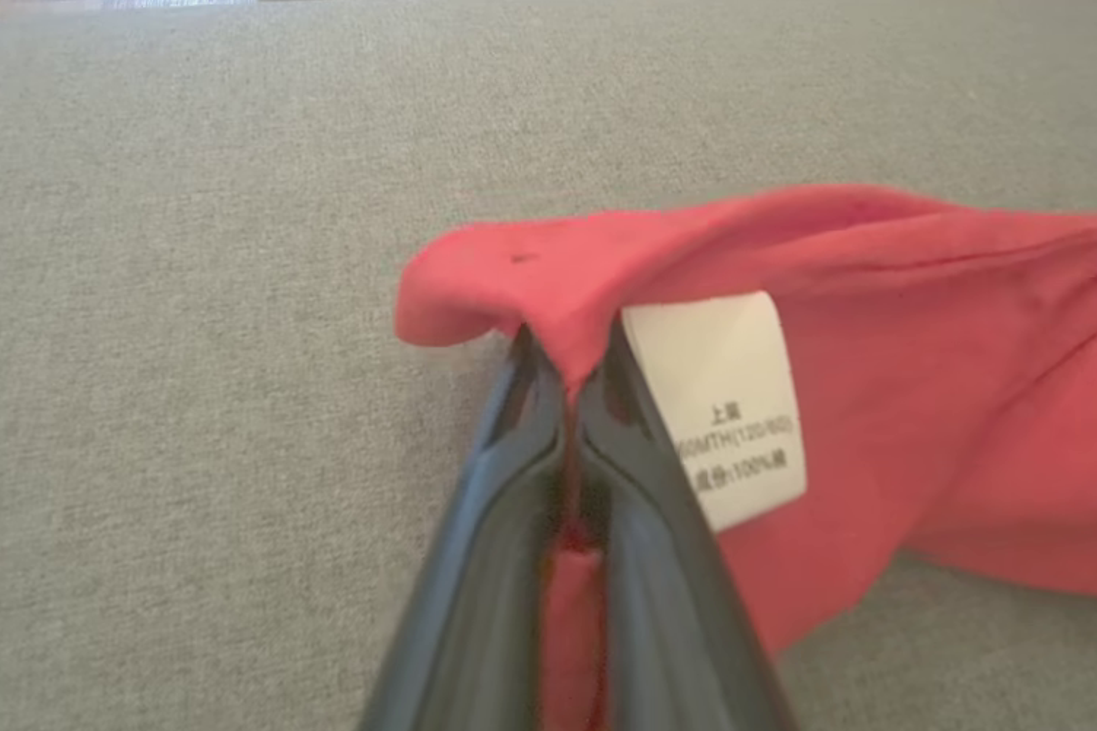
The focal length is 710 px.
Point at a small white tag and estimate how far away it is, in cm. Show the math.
Location: (706, 342)
Opposite edges: (693, 302), (778, 506)
Apparent span = √((778 - 693)² + (506 - 302)²) = 221 px
Real span ≈ 3.1 cm
Depth = focal length · real span / apparent span = 710 · 3.1 / 221 = 10.0 cm
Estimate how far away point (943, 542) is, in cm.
16.3
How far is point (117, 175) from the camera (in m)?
0.240
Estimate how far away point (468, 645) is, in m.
0.058
